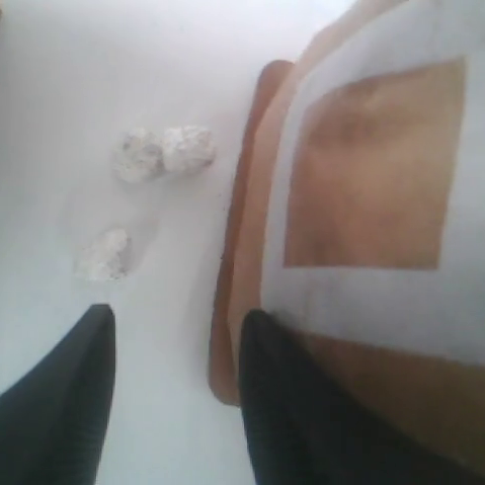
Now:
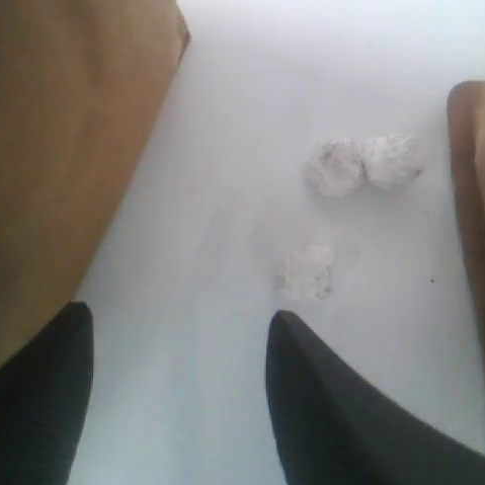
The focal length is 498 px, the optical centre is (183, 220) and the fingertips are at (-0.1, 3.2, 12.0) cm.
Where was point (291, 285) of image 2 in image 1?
[86, 269]
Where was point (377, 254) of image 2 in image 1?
[168, 237]
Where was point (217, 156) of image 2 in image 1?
[25, 141]
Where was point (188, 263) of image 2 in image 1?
out of view
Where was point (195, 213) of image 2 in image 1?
[2, 199]
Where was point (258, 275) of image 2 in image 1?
[59, 260]
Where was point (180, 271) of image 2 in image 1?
out of view
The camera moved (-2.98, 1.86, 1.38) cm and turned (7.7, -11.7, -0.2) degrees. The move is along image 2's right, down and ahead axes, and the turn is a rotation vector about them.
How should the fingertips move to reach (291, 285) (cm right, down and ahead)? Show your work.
In image 1: (86, 269)
Lens distortion: small
Corrected for the turn = (86, 269) rotated by (-7.7, 11.7, 0.2) degrees = (188, 336)
Parallax in x = 188 - 291 = -103 px
Pixels from centre = 188 - 183 = 5 px
Depth = (focal length × move right - pixels from centre × move ahead) / parallax = (498 × (-2.98) - 5 × 1.38) / (-103) = (-1484.04 - 6.9) / (-103) = -1490.94 / (-103) = 14.5 cm
Right of the camera = (x - centre x) × depth / focal length = (291 - 183) × 14.5 / 498 = 3.1 cm
Down from the camera = (y - centre y) × depth / focal length = (285 - 220) × 14.5 / 498 = 1.9 cm
Offset = (right, down, depth) - fingertips = (3.1, 1.9, 14.5) - (-0.1, 3.2, 12.0) = (3.2, -1.3, 2.5) cm
Between the fingers? no
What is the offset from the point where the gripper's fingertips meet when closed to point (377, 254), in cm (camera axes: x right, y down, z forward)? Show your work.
In image 1: (168, 237)
Lens distortion: small
Corrected for the turn = (168, 237) rotated by (-7.7, 11.7, 0.2) degrees = (271, 306)
Parallax in x = 271 - 377 = -106 px
Pixels from centre = 271 - 183 = 88 px
Depth = (focal length × move right - pixels from centre × move ahead) / parallax = (498 × (-2.98) - 88 × 1.38) / (-106) = (-1484.04 - 121.44) / (-106) = -1605.48 / (-106) = 15.1 cm
Right of the camera = (x - centre x) × depth / focal length = (377 - 183) × 15.1 / 498 = 5.9 cm
Down from the camera = (y - centre y) × depth / focal length = (254 - 220) × 15.1 / 498 = 1.0 cm
Offset = (right, down, depth) - fingertips = (5.9, 1.0, 15.1) - (-0.1, 3.2, 12.0) = (6.0, -2.2, 3.1) cm
Between the fingers? no
